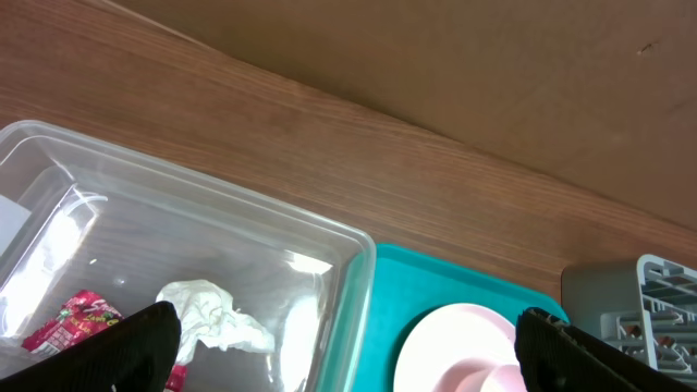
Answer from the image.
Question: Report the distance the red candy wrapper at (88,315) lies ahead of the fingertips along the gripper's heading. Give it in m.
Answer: Around 0.16 m to go.

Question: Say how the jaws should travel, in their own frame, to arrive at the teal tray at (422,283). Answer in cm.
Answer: The hand-frame displacement from the fingertips to the teal tray at (422,283) is 9 cm to the right, 21 cm down and 27 cm forward.

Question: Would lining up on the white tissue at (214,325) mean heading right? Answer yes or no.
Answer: No.

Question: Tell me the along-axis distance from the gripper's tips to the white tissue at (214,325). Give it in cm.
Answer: 16 cm or so.

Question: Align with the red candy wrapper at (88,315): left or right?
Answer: Left, no doubt.

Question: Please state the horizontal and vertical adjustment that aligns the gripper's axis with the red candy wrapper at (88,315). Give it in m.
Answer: It's 0.23 m to the left and 0.15 m down in the gripper's frame.

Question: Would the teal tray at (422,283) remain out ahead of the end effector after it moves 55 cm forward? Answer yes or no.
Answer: No.

